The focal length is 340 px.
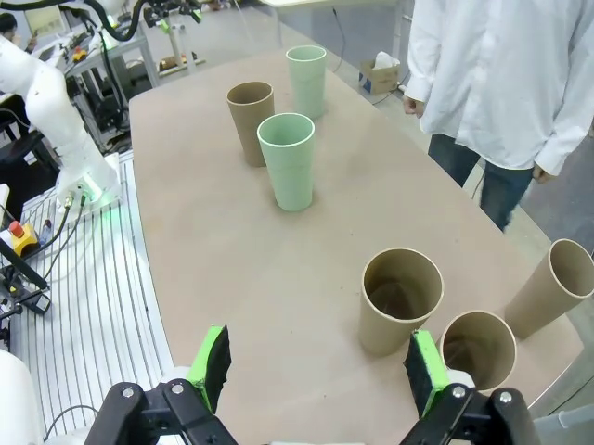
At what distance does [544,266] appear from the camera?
338 mm

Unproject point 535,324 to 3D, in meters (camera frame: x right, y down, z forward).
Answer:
(0.343, 0.131, 0.380)

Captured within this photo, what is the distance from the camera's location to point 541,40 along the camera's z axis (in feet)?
1.477

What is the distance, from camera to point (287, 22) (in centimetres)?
393.0

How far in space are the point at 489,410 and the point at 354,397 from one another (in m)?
0.369

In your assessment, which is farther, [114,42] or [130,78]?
[130,78]

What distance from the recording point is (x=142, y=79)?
262.7cm

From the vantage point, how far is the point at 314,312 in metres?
0.487

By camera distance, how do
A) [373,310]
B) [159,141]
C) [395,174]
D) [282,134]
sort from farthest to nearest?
[159,141]
[395,174]
[282,134]
[373,310]

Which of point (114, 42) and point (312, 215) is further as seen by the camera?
point (114, 42)

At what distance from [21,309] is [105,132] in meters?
2.188

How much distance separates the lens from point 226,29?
366.9 cm

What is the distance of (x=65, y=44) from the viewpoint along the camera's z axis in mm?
1968

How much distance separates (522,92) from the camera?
1.848ft

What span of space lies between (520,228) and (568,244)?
62.73 inches

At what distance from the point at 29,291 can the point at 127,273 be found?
1.002 feet

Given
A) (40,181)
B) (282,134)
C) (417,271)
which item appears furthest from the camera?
(40,181)

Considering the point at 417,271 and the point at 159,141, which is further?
the point at 159,141

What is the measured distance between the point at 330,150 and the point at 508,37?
466mm

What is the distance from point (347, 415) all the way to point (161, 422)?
37.3 centimetres

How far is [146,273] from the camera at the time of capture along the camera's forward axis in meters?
0.710

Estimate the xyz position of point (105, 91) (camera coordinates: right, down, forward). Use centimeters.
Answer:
(-169.1, -125.2, 239.6)

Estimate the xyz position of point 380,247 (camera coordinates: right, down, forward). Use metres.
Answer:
(0.139, 0.024, 0.545)
